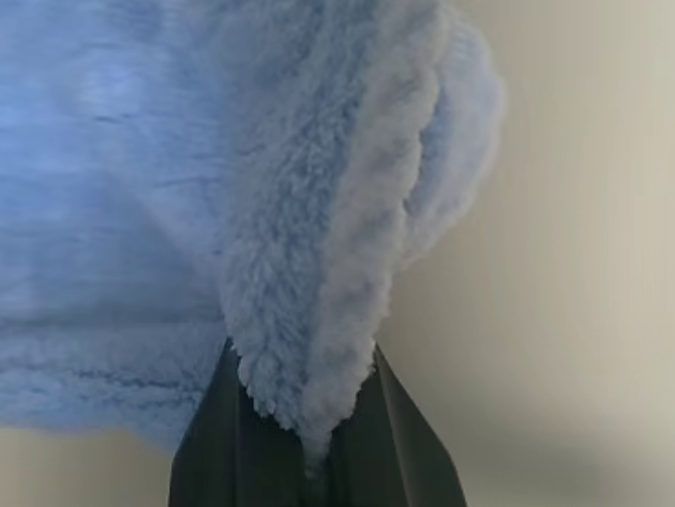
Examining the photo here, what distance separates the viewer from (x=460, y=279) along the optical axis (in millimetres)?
158

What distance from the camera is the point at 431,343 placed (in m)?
0.160

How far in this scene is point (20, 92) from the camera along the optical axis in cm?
16.6

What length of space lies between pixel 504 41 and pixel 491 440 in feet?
0.273

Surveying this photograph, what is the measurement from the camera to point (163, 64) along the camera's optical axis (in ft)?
0.512

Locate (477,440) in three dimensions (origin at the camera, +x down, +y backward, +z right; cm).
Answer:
(4.1, -15.9, 3.0)

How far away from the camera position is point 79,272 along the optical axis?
164 millimetres

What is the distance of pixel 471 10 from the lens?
153 mm

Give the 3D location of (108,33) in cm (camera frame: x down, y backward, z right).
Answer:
(-5.0, -16.0, -5.2)

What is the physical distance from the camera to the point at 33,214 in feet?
0.543

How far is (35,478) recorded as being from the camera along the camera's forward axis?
192mm

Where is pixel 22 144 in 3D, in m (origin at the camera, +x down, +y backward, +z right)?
(-0.026, -0.166, -0.076)

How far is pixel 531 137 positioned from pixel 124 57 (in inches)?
3.51

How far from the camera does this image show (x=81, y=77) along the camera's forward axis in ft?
0.531
